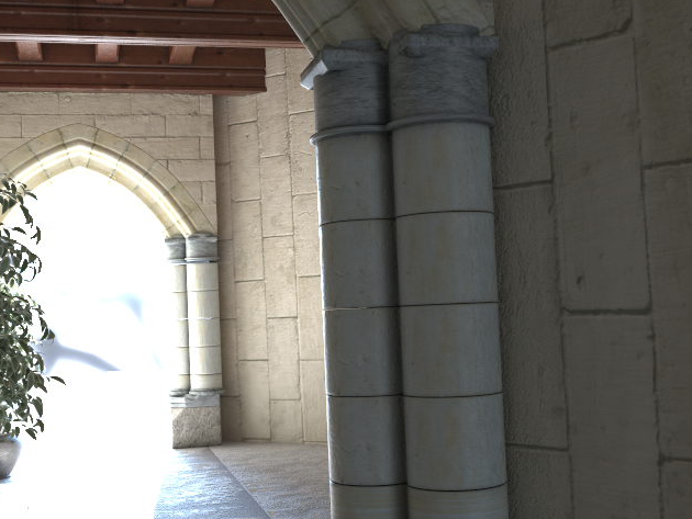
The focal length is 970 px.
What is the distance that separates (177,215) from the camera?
8.07 metres

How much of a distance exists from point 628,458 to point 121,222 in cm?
807

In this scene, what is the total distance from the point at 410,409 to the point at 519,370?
312 millimetres

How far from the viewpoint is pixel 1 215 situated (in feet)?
25.8

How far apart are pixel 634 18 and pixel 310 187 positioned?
18.8 ft

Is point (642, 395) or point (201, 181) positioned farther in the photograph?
point (201, 181)

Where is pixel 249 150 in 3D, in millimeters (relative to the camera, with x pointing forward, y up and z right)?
(8261, 921, -816)

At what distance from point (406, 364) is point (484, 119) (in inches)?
25.9

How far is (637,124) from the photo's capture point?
2309 millimetres

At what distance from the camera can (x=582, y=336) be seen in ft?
7.92

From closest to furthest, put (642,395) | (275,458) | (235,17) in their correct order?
1. (642,395)
2. (235,17)
3. (275,458)

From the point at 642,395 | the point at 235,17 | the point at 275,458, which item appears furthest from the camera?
the point at 275,458

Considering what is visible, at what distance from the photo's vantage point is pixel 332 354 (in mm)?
2596

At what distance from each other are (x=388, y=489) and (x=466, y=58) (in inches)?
44.4

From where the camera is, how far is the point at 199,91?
8.10m

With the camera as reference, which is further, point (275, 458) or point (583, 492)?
point (275, 458)

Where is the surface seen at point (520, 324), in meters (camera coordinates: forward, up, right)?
(2.55, -0.17, 0.46)

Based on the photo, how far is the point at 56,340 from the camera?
31.3 ft

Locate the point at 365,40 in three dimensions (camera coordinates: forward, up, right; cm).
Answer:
(258, 58, 5)

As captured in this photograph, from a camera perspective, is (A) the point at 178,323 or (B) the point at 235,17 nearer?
(B) the point at 235,17

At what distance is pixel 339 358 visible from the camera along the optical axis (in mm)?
2573

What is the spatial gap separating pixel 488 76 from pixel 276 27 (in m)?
4.32

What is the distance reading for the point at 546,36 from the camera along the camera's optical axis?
250cm
